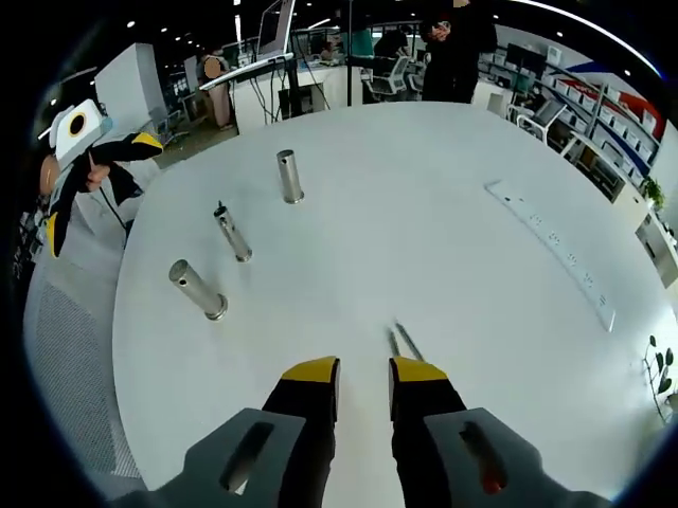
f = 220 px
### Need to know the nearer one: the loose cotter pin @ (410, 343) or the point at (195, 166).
the loose cotter pin @ (410, 343)

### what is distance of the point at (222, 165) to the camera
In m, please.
about 0.34 m

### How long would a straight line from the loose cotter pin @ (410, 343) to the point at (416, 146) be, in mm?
about 342 mm

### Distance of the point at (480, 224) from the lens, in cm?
about 24 cm

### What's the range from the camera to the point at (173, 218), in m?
about 0.26 m

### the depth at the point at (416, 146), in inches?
about 14 in

